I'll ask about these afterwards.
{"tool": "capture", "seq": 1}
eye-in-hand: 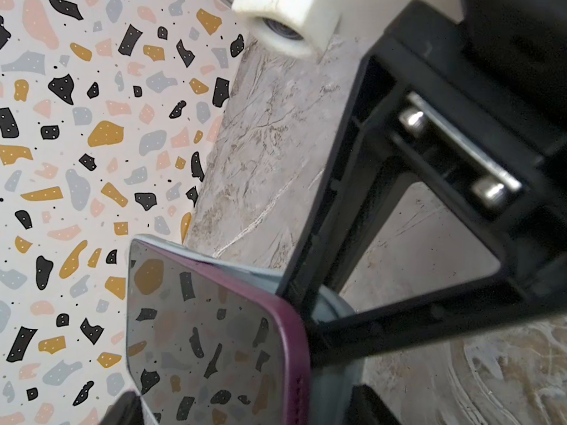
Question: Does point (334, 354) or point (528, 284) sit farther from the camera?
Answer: point (334, 354)

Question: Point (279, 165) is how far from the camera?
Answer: 0.539 m

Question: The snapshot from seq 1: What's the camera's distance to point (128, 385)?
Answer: 0.673 m

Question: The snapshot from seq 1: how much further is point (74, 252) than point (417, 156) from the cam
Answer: 0.506 m

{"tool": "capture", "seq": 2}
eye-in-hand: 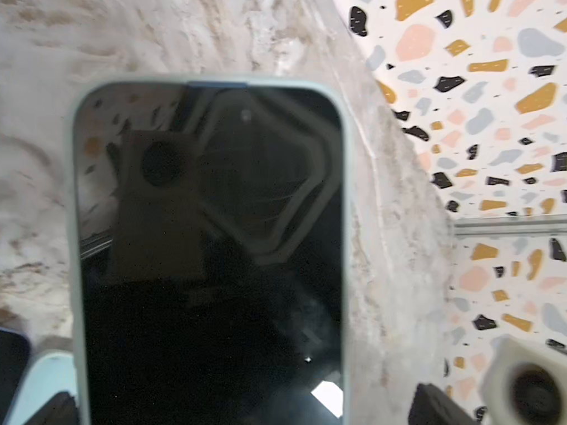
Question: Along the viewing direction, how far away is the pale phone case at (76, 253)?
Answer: 0.081 m

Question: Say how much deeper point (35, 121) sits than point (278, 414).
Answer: 0.100 m

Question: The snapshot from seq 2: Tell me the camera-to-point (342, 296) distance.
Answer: 0.103 m

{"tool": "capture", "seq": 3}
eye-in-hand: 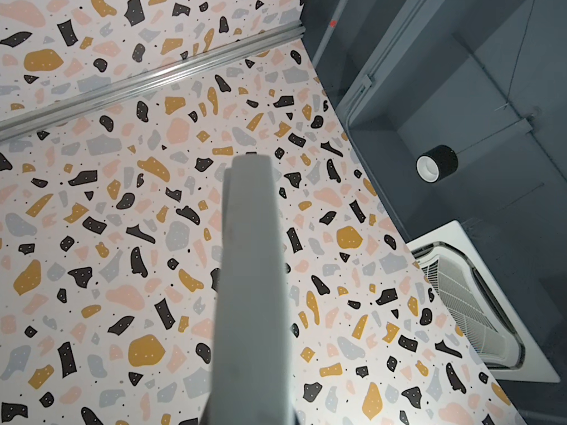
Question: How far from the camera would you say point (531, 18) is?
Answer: 2.363 m

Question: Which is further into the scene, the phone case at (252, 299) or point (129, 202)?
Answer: point (129, 202)

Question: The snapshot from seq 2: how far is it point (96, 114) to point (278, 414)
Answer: 0.083 m

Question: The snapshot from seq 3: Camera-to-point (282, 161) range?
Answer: 0.900 m

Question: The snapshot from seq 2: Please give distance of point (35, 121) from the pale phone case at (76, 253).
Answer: 0.164 m

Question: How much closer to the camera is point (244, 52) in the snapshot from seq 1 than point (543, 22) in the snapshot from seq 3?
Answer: 1.590 m

